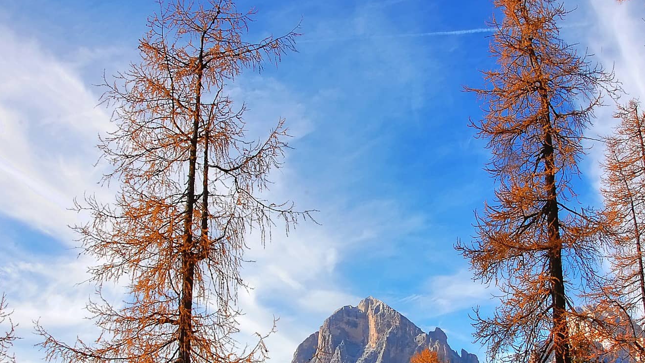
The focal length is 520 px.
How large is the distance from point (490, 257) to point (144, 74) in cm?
651

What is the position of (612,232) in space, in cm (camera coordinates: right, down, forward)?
(505, 88, 877)

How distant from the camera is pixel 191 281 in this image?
7.37 m

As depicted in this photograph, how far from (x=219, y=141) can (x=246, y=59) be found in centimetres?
154

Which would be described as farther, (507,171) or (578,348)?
(507,171)

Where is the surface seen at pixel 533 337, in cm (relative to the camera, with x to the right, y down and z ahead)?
(355, 262, 846)

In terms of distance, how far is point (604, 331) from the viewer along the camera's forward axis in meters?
8.42

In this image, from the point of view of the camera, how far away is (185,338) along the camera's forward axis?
22.7ft

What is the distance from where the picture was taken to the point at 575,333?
26.8 feet

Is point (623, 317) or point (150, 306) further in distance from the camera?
point (623, 317)

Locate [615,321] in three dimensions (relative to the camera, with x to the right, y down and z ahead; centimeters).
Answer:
(532, 255, 910)

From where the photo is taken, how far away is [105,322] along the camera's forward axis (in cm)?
696

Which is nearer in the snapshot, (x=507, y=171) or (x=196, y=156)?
(x=196, y=156)

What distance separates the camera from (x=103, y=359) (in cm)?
682

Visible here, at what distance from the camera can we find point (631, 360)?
1263 cm

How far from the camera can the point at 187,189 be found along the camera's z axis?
26.2ft

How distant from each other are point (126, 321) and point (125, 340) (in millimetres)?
242

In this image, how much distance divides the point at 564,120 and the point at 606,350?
4130mm

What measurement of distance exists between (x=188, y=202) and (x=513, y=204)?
564 cm

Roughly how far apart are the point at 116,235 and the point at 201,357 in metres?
2.06

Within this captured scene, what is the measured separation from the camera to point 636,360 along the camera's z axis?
11.9 meters
